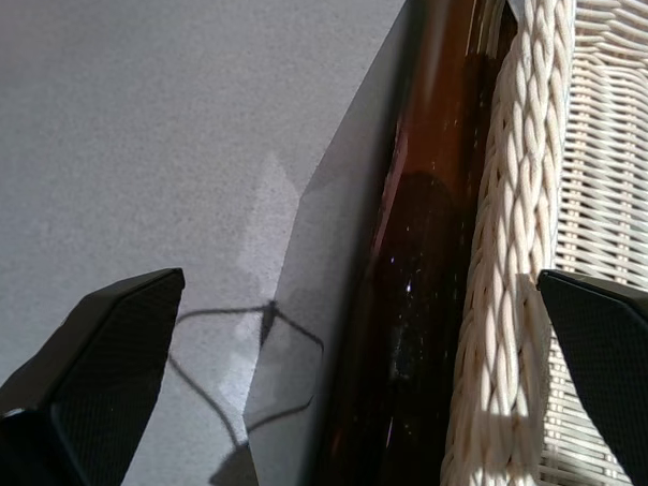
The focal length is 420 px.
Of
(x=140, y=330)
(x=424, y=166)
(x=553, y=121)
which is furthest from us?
(x=424, y=166)

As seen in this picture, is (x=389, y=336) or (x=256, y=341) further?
(x=256, y=341)

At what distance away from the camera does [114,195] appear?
0.54 m

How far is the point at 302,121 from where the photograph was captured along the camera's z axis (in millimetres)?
583

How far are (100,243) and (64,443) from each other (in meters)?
0.53

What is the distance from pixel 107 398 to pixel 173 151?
0.54 m

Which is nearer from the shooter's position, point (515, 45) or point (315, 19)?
point (515, 45)

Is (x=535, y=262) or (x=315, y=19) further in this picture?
(x=315, y=19)

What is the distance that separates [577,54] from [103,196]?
1.749ft

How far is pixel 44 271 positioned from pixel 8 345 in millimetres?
94

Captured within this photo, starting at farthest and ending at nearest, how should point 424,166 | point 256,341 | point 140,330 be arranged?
1. point 256,341
2. point 424,166
3. point 140,330

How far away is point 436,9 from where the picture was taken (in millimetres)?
203

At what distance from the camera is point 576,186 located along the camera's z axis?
0.619 feet

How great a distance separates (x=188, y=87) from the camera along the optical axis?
0.59m

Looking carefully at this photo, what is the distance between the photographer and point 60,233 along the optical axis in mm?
524

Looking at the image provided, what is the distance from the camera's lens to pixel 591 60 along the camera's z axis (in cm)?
20.4

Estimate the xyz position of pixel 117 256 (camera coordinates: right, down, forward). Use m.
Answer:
(-0.260, 0.018, 0.521)

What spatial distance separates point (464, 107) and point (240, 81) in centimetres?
48.4

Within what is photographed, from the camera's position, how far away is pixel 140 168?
1.814 feet

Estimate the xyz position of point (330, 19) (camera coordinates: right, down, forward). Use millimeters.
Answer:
(10, -333, 623)

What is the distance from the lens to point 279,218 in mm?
554

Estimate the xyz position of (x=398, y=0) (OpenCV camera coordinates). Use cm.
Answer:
(11.3, -36.8, 63.3)

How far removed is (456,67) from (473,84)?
12 millimetres
